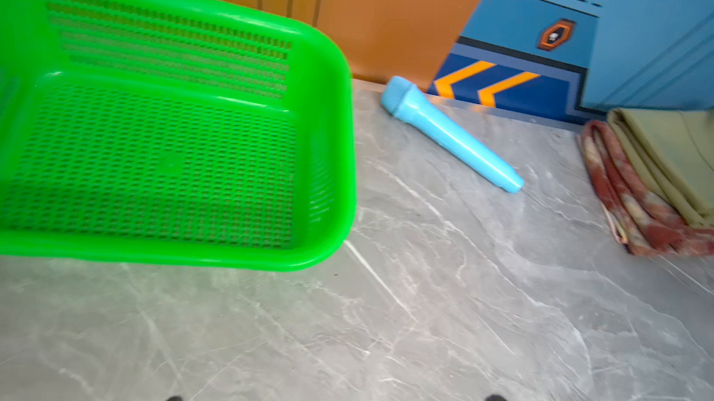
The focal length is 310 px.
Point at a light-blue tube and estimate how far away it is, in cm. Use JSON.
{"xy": [403, 100], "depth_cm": 41.6}
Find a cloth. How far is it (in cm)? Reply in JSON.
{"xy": [654, 227], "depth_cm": 44.0}
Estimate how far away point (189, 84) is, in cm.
37.1
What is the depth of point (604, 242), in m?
0.471
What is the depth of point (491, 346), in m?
0.366
